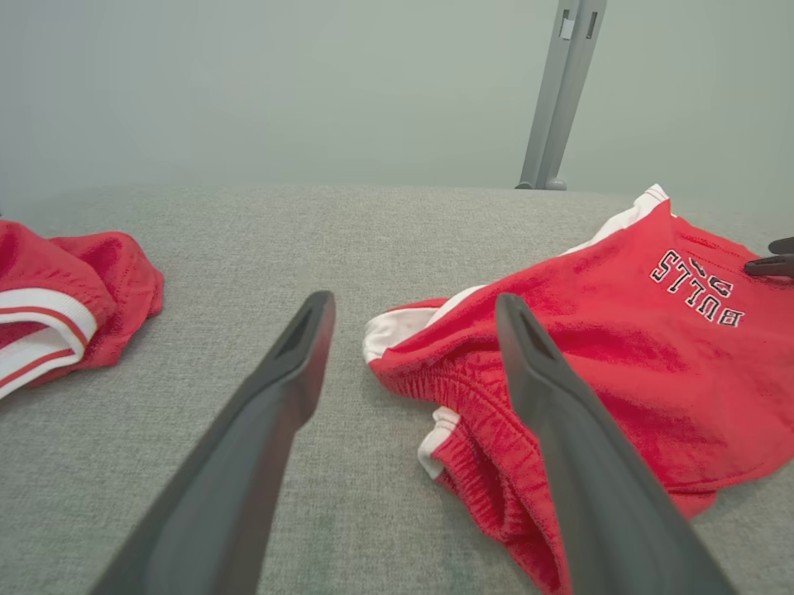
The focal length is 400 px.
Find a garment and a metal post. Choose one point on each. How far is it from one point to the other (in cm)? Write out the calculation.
Garment: at (695, 378), depth ≈ 16.7 cm
Metal post: at (577, 40), depth ≈ 58.9 cm
Offset in the image plane ≈ 42.6 cm
Depth offset = 58.9 - 16.7 = 42.2 cm
Straight-line distance = √(offset in the image plane² + depth offset²) = √(42.6² + 42.2²) = 60.0 cm
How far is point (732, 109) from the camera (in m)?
0.652
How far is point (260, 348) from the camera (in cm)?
21.8
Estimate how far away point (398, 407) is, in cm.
19.2
